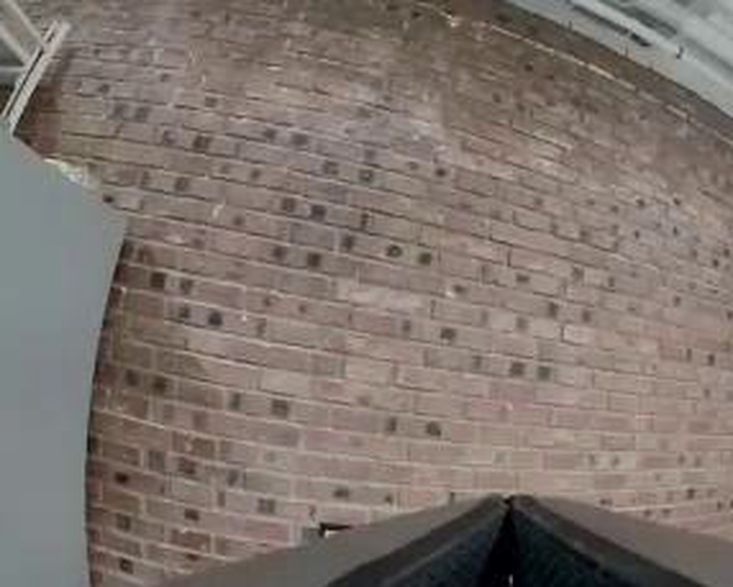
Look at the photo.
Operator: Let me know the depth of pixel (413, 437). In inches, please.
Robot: It's 35.7 in away.
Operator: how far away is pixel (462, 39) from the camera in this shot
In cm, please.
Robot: About 109.6 cm.
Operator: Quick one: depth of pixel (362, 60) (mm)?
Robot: Somewhere near 1064 mm.
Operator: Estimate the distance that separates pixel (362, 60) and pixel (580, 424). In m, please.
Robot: Straight line: 1.211 m.
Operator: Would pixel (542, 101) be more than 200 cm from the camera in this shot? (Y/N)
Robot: N.
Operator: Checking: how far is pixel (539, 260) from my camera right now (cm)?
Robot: The depth is 99.2 cm.
